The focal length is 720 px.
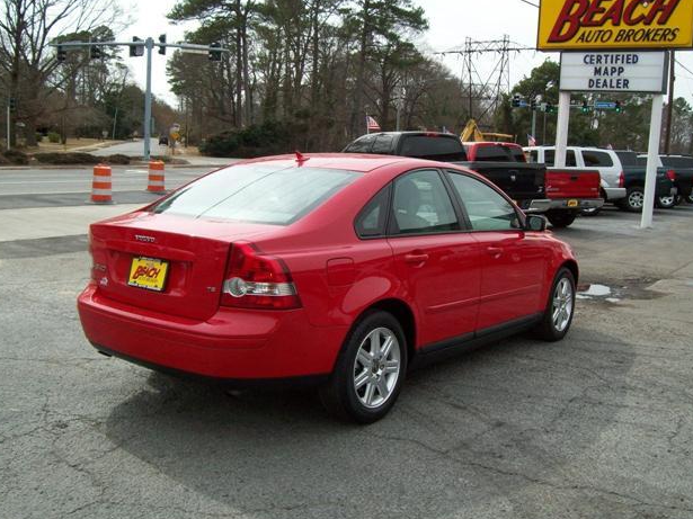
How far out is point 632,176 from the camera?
22.6 m

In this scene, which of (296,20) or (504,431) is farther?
(296,20)

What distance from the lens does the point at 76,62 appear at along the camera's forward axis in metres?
47.6

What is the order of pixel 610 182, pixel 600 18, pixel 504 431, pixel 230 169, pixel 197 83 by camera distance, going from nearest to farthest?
pixel 504 431 → pixel 230 169 → pixel 600 18 → pixel 610 182 → pixel 197 83

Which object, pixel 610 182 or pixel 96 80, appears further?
pixel 96 80

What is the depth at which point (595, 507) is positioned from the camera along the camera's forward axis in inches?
133

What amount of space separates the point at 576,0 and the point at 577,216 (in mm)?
6013

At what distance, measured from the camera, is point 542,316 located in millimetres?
6071

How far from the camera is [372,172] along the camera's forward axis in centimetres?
455

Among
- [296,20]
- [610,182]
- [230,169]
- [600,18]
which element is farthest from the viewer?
[296,20]

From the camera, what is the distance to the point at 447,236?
486 cm

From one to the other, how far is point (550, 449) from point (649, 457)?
21.2 inches

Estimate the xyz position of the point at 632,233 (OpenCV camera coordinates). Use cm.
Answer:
(671, -61, 1679)

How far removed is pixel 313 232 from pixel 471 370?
2.09 metres

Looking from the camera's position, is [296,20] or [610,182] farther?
[296,20]

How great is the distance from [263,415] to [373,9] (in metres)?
53.3

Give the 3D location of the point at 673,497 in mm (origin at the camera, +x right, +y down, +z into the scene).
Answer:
(1601, 1165, 3506)

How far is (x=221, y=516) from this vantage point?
3.14 metres

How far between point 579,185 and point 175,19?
47.2m

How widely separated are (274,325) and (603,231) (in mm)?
14840

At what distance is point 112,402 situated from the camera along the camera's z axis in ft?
14.6

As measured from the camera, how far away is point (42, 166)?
3265cm

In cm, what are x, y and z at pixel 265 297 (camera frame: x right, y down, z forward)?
(-42, 20, 369)
